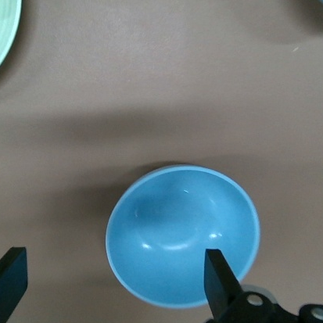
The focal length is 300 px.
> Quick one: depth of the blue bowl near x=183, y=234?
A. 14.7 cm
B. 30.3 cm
B
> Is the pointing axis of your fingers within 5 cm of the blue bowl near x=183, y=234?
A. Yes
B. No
B
